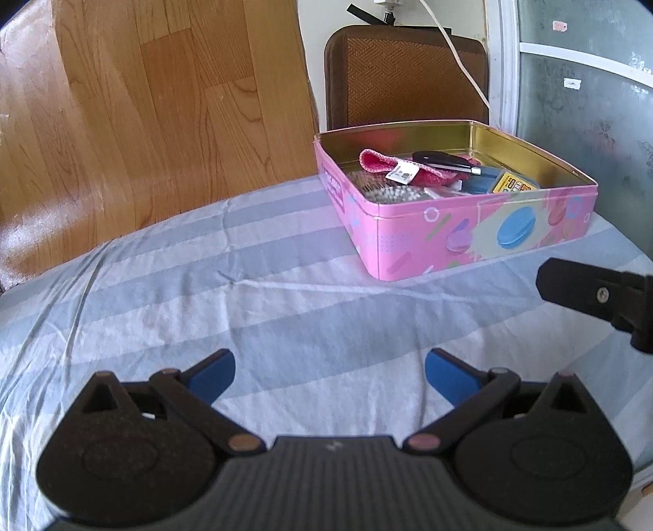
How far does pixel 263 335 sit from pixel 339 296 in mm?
67

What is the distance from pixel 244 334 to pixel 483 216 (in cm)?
21.1

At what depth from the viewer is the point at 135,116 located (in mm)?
369

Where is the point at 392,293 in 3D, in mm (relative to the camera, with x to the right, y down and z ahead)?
(45, 13, 238)

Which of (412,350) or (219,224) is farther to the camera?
(219,224)

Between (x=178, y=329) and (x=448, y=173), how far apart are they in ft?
1.015

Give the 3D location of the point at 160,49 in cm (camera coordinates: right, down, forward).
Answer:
(-27.5, -35.8, 31.4)

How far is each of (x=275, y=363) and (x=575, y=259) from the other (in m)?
0.306

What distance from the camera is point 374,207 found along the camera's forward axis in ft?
0.706

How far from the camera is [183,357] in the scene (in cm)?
20.7

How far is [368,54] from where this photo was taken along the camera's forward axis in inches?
16.08

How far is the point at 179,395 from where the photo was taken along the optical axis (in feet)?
0.241

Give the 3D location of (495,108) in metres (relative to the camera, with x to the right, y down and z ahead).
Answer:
(0.349, -0.369, 0.521)

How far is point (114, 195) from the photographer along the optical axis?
424 mm

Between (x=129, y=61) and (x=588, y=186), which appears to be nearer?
(x=588, y=186)

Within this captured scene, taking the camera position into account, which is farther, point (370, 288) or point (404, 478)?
point (370, 288)

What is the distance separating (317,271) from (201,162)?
34.5cm

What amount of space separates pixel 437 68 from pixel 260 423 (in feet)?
1.961

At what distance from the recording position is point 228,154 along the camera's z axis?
1.541ft

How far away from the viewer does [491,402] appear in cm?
7.1

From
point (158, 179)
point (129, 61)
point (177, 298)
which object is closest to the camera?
point (177, 298)

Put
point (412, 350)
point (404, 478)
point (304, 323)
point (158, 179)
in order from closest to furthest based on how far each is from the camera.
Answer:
point (404, 478), point (412, 350), point (304, 323), point (158, 179)

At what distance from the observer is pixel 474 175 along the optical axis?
0.949 ft
